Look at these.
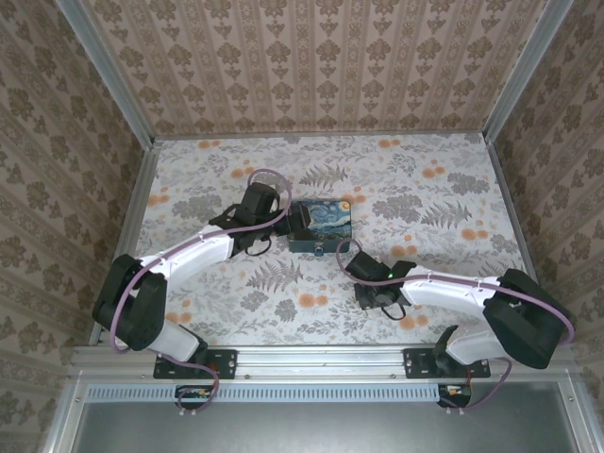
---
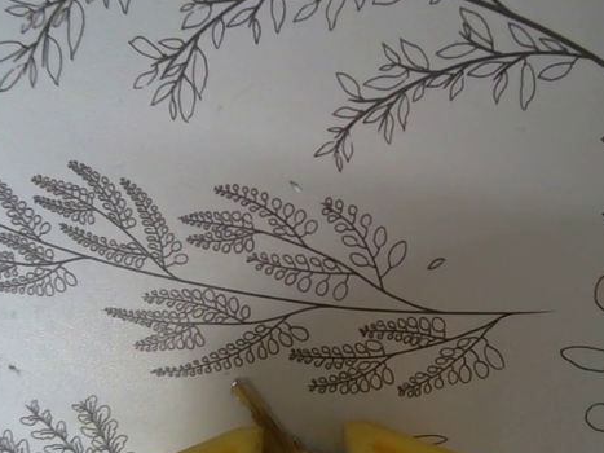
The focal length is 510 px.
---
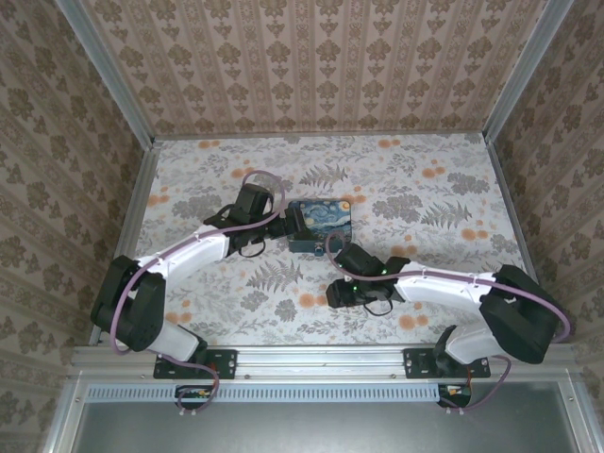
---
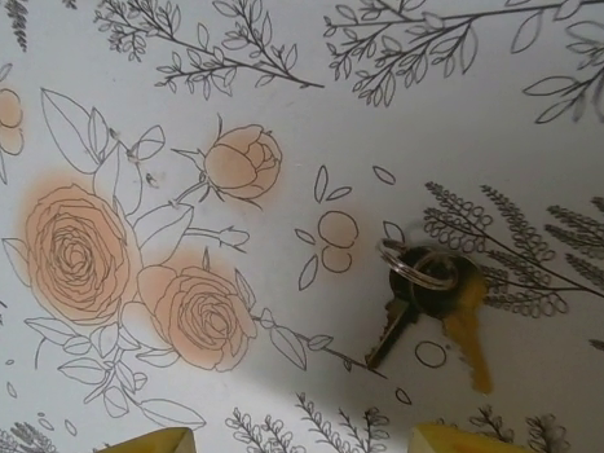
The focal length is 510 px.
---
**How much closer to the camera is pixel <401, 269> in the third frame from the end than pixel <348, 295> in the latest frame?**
2.2 cm

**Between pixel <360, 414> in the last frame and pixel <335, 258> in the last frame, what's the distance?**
~3.6 cm

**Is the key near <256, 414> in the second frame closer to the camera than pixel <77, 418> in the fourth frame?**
yes

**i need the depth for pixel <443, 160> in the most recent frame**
~9.7 cm

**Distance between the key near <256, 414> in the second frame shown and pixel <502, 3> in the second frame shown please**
~8.0 cm

